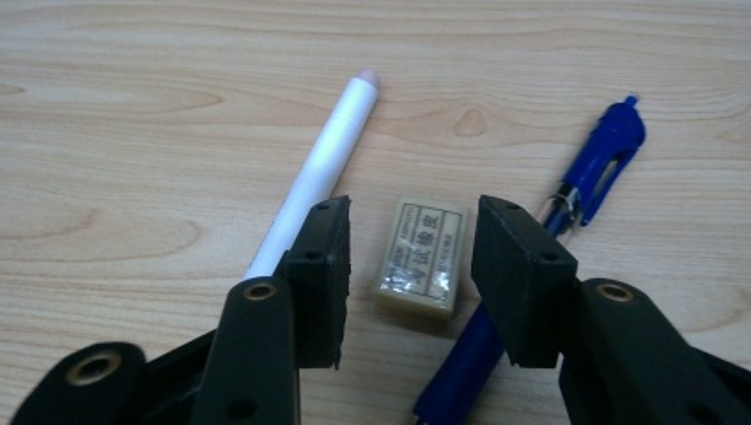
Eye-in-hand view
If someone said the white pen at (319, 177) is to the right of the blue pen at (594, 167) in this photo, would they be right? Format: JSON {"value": "no"}
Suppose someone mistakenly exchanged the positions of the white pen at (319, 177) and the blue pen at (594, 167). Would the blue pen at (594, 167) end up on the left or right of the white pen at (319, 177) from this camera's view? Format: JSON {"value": "left"}
